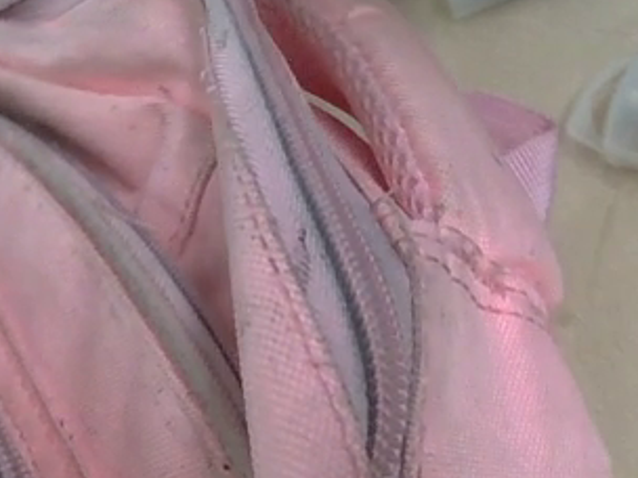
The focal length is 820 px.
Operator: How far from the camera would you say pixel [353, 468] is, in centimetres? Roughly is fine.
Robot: 8 centimetres
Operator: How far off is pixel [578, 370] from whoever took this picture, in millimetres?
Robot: 222 millimetres
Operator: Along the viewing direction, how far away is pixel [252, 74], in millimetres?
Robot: 120 millimetres
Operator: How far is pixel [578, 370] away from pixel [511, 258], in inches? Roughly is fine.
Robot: 4 inches
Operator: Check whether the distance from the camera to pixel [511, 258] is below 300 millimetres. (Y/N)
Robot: Y
